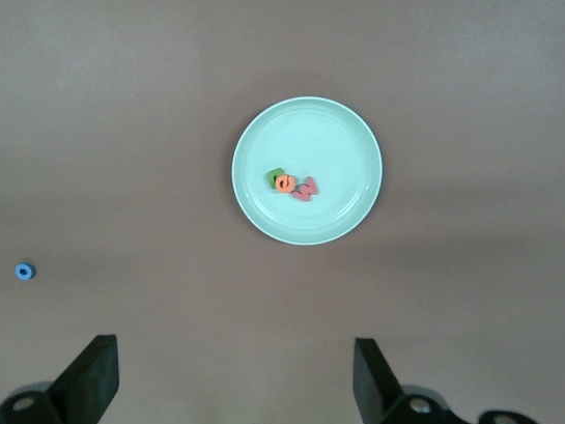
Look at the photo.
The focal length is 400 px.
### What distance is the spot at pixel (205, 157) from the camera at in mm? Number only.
545

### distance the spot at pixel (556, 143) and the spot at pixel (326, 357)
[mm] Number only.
445

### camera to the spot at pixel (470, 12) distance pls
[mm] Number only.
504

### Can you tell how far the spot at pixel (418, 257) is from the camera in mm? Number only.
589

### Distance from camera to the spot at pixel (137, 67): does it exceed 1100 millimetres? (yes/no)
no

